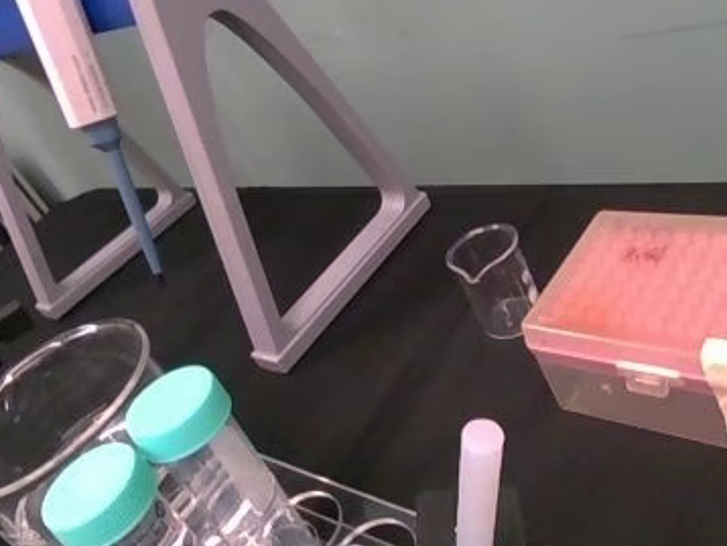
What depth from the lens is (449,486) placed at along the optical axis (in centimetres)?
36.2

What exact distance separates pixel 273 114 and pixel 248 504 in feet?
2.796

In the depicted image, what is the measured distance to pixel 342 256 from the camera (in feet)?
1.728

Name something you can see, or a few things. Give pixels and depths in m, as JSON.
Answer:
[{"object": "stirring rod", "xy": [478, 492], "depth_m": 0.147}]

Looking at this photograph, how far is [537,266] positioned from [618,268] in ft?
0.371

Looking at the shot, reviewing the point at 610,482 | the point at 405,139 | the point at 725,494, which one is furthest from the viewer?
the point at 405,139

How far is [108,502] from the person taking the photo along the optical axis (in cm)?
25.3

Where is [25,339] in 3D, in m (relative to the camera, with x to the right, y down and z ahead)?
(-0.273, 0.054, 0.671)

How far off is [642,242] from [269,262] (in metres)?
0.317

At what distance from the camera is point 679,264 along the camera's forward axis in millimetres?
327

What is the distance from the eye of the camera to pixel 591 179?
84.0 centimetres

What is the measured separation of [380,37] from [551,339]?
0.617 metres

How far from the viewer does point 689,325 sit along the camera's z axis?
0.300 m

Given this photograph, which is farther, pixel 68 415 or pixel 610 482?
pixel 68 415

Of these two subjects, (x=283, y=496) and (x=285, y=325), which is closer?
(x=283, y=496)

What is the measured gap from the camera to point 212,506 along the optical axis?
28.5cm

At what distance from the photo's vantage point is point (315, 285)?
0.514 m

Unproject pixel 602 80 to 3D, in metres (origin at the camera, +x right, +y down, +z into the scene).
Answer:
(0.229, -0.185, 0.745)
